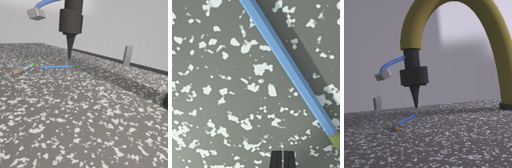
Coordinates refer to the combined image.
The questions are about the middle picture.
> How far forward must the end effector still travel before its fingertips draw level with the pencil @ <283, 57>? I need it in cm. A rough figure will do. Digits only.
3
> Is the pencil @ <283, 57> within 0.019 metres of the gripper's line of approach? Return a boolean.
False
